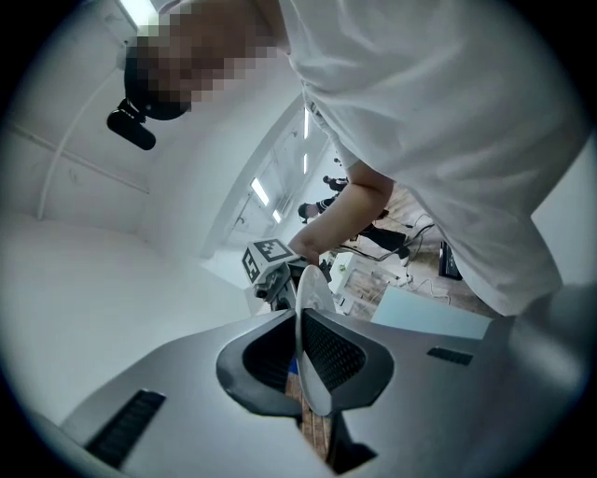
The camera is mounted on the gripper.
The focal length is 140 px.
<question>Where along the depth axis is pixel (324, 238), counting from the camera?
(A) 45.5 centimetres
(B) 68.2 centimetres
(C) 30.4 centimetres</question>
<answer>(C) 30.4 centimetres</answer>
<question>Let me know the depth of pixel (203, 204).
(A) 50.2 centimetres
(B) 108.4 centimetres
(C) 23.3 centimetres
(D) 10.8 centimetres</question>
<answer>(B) 108.4 centimetres</answer>
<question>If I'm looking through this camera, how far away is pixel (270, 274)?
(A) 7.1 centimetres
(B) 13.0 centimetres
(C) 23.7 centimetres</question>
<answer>(C) 23.7 centimetres</answer>
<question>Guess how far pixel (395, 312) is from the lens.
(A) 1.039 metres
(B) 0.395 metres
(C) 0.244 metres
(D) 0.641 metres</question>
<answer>(D) 0.641 metres</answer>
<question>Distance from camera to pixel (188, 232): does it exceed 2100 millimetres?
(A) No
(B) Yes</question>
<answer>(A) No</answer>
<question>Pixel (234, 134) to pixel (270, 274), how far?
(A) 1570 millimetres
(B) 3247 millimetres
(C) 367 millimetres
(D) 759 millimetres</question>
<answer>(A) 1570 millimetres</answer>
